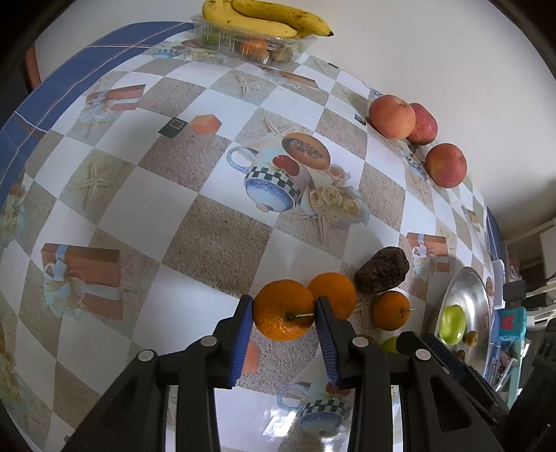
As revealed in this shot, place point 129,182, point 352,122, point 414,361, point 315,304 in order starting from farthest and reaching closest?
point 352,122, point 129,182, point 315,304, point 414,361

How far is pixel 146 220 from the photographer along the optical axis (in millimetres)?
138

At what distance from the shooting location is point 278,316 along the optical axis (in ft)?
0.353

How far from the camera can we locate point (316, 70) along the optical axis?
27.5 centimetres

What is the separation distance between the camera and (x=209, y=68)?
0.646ft

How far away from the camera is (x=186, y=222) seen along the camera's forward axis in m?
0.148

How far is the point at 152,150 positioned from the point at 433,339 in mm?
306

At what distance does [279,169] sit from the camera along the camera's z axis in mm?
185

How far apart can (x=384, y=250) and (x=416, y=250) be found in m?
0.084

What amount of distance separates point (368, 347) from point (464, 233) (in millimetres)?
351

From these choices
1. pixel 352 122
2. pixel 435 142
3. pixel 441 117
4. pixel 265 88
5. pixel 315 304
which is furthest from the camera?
pixel 435 142

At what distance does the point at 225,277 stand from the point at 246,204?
61 mm

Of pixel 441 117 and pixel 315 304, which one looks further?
pixel 441 117

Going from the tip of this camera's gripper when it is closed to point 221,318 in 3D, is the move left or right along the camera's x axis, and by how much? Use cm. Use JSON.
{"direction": "left", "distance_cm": 4.2}

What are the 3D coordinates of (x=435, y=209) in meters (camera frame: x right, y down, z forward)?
(0.225, -0.051, 0.251)

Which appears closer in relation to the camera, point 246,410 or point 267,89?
point 246,410

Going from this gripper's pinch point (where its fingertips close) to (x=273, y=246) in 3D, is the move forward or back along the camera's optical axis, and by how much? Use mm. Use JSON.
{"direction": "forward", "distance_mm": 35}

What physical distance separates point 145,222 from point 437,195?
1.246ft

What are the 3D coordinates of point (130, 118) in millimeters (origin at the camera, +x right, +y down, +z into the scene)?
(-155, -129, 149)

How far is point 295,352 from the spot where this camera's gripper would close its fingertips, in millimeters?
51

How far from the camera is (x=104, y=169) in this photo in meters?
0.132

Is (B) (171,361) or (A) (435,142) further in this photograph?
(A) (435,142)

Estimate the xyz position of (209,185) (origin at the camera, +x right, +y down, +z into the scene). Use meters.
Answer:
(-0.058, -0.048, 0.161)

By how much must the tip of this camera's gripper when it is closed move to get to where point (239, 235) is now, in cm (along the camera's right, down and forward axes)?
(-3.2, -4.2, 2.8)

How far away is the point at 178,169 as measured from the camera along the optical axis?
0.156 metres

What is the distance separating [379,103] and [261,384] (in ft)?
1.154

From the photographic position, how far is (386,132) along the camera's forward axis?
0.823 ft
